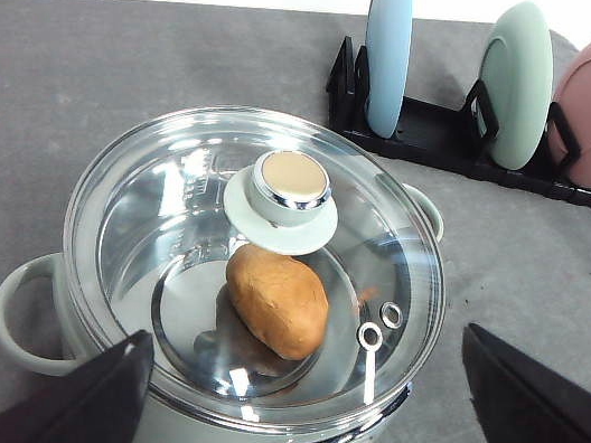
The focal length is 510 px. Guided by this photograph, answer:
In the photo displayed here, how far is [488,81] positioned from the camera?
2.151 ft

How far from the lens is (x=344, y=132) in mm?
620

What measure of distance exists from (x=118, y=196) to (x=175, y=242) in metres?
0.08

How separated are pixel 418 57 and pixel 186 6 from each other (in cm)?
37.4

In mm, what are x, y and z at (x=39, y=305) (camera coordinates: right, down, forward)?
(-200, 66, 408)

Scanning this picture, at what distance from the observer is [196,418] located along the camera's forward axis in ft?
0.82

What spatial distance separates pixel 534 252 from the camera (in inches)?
23.90

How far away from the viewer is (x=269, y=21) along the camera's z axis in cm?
77.5

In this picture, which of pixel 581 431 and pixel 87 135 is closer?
pixel 581 431

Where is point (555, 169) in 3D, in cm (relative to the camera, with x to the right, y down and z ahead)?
(35.0, -7.0, 67.4)

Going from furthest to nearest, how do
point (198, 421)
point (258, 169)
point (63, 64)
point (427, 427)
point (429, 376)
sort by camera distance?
point (63, 64), point (429, 376), point (427, 427), point (258, 169), point (198, 421)

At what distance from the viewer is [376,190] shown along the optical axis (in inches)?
15.70

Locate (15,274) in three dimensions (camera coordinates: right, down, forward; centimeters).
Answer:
(-15.3, 2.9, 28.6)

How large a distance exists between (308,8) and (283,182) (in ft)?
2.08

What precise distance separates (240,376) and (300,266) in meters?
0.09

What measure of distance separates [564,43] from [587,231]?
1.888ft

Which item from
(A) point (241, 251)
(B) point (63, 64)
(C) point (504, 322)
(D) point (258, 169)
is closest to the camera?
(D) point (258, 169)

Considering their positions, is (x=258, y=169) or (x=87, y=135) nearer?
(x=258, y=169)

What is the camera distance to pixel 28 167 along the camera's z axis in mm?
489

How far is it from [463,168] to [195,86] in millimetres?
358

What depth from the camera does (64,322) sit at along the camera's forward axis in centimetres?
27.9

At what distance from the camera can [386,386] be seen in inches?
11.31

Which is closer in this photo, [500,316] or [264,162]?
[264,162]
